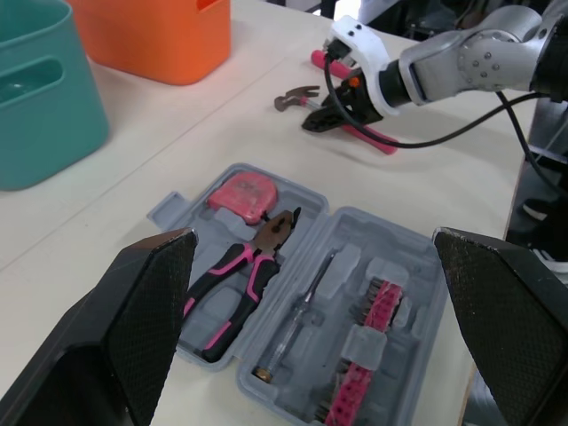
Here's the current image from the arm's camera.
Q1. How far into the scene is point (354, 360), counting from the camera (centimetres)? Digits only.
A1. 25.2

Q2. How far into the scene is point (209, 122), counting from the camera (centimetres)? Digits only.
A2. 47.2

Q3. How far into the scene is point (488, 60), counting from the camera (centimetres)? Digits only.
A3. 29.9

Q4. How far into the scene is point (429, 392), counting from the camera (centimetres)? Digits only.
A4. 25.4

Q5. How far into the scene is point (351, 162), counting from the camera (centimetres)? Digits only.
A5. 42.4

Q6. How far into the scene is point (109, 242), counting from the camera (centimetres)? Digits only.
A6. 33.9

